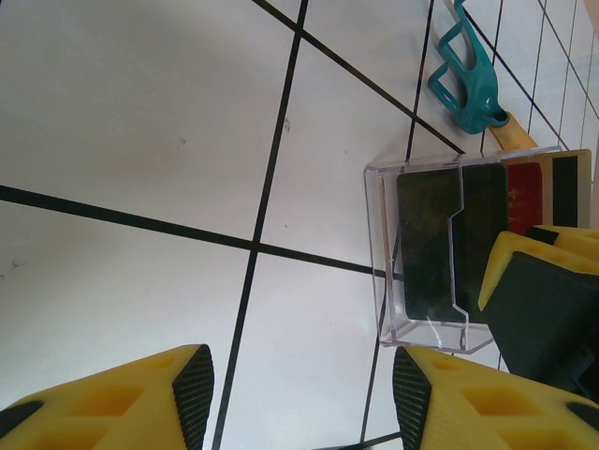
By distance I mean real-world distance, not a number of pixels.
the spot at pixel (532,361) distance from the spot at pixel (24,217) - 18.4 centimetres
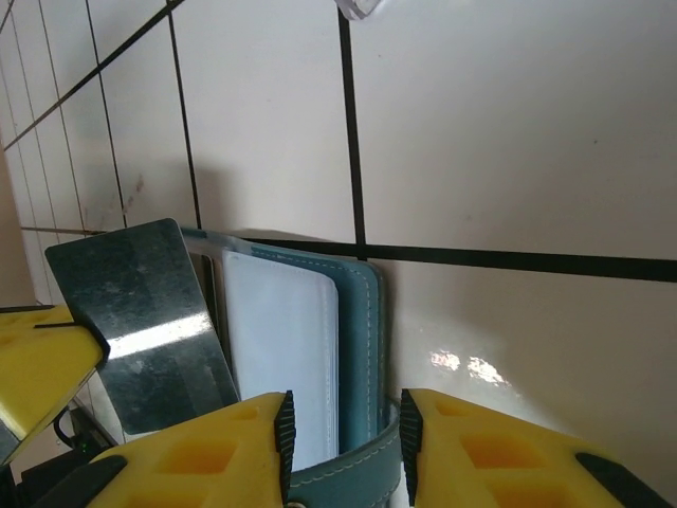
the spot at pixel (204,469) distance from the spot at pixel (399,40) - 10.2 centimetres
